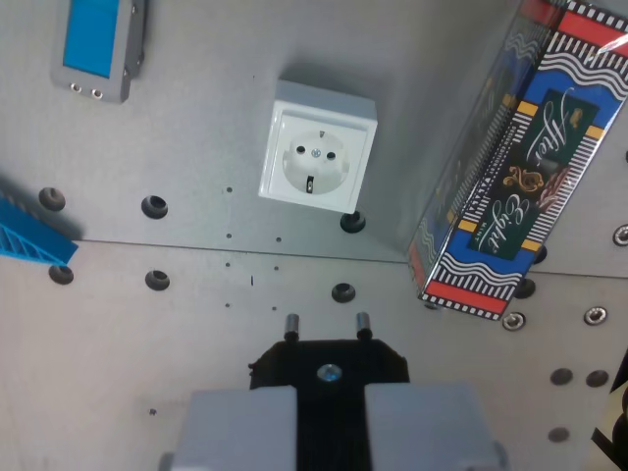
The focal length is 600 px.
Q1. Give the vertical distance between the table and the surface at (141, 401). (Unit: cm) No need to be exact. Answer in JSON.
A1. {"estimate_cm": 0}

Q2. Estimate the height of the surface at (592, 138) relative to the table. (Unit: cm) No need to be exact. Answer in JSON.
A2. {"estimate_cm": 6}

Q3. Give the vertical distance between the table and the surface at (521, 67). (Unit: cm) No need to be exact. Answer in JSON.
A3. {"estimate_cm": 5}

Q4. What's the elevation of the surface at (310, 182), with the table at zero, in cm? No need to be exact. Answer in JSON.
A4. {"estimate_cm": 4}

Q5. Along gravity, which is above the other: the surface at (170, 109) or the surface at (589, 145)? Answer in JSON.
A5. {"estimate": "surface at (589, 145)"}

